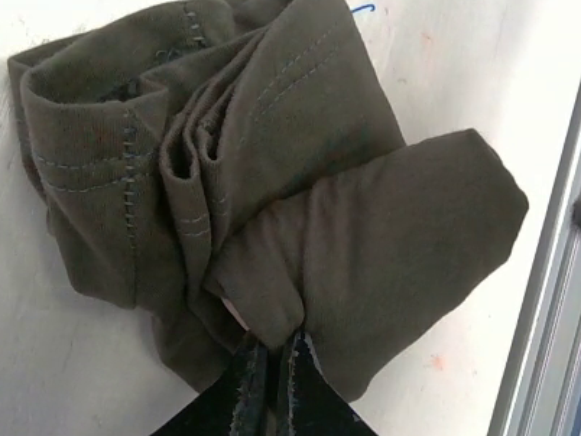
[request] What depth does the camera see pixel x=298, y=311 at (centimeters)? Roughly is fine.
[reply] 14 cm
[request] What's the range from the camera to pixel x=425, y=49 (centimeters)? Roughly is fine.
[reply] 20 cm
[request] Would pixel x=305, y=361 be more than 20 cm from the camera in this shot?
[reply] No
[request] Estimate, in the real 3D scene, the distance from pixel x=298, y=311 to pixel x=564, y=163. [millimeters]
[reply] 177 mm
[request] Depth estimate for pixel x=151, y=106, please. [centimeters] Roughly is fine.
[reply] 12 cm
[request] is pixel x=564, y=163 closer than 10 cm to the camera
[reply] No
